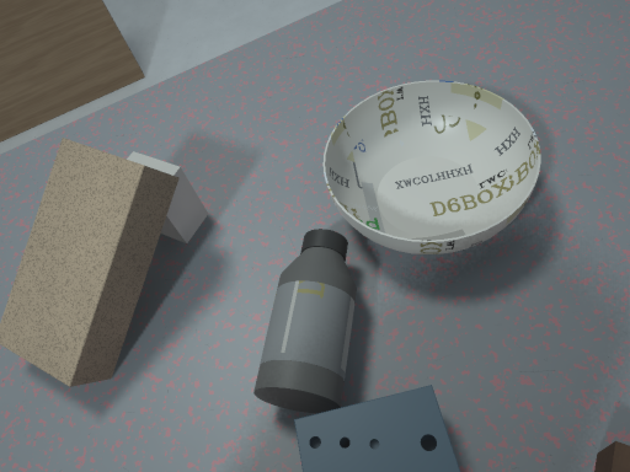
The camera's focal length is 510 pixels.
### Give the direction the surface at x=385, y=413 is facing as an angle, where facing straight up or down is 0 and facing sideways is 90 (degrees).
0°.

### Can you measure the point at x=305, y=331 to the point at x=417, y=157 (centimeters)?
17.9 centimetres.

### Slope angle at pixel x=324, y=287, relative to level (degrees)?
23°.

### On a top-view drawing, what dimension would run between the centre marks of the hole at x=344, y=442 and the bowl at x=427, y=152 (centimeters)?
18.7 centimetres.

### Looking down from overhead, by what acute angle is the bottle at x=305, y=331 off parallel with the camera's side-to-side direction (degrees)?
80°.

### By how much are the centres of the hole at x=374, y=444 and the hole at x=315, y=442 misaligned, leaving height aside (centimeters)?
3.0 centimetres.

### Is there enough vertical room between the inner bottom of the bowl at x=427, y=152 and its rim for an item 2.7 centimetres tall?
Yes.

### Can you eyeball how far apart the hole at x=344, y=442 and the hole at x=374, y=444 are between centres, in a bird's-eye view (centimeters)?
1.5 centimetres.

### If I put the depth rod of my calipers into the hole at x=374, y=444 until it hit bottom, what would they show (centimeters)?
0.4 centimetres.

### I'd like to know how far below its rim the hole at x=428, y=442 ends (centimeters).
1.3 centimetres.

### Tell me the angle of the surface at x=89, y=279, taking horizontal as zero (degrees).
28°.

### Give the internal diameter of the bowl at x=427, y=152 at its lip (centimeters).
13.6 centimetres.

